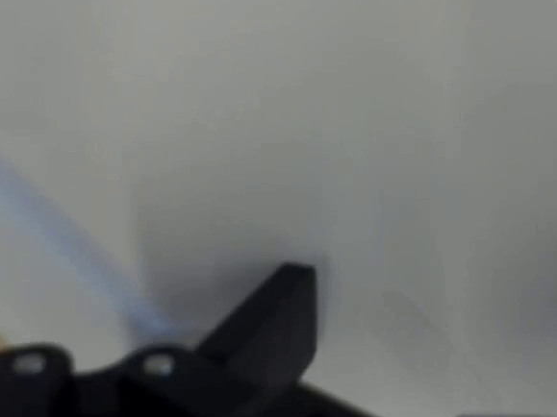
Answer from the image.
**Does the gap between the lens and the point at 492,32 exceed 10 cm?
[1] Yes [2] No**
[1] Yes

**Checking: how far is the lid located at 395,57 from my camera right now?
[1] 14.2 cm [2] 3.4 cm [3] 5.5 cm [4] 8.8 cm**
[1] 14.2 cm

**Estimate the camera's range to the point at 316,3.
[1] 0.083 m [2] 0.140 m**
[2] 0.140 m

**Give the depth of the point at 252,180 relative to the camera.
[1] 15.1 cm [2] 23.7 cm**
[1] 15.1 cm

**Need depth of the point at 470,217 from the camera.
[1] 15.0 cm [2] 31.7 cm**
[1] 15.0 cm

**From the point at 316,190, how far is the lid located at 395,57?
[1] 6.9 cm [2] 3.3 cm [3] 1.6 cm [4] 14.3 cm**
[2] 3.3 cm

